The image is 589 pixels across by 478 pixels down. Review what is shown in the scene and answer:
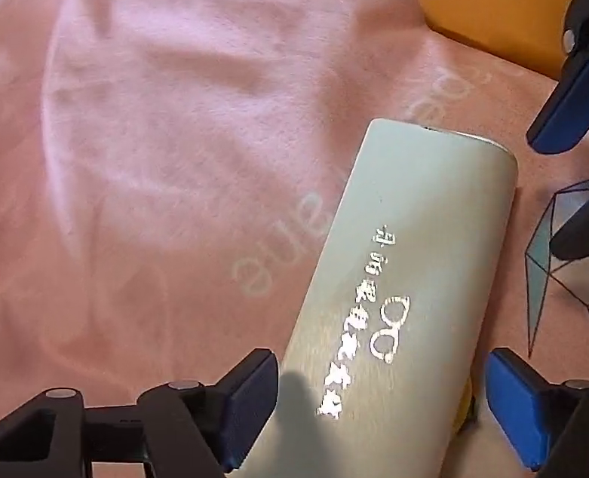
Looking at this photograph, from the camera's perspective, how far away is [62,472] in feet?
0.232

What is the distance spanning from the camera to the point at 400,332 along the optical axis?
0.172 metres

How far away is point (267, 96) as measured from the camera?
239 mm

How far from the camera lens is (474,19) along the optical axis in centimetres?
23.6

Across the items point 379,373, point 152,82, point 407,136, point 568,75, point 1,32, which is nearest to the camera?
point 568,75

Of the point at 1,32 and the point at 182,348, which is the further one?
the point at 1,32

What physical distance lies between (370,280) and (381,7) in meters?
0.143

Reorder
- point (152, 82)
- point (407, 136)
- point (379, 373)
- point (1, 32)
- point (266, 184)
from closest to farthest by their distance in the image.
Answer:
1. point (379, 373)
2. point (407, 136)
3. point (266, 184)
4. point (152, 82)
5. point (1, 32)

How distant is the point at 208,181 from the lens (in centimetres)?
22.9

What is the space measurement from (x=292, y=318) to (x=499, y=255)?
81mm

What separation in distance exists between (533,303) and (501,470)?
0.061 metres

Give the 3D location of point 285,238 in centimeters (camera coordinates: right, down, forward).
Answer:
(-0.4, 0.0, 21.7)

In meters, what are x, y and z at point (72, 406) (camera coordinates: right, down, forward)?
(-0.040, 0.030, 0.092)

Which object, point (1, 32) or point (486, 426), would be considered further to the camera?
point (1, 32)

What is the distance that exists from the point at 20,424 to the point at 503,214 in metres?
0.161

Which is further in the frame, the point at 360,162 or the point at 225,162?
the point at 225,162

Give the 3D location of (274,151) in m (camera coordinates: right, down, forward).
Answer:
(-0.009, -0.036, 0.229)

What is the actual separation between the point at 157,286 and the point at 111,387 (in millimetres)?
47

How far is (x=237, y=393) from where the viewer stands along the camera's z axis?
0.379ft

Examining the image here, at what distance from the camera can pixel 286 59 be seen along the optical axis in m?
0.245

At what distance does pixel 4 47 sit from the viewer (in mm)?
298

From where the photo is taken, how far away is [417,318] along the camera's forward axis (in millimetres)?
172
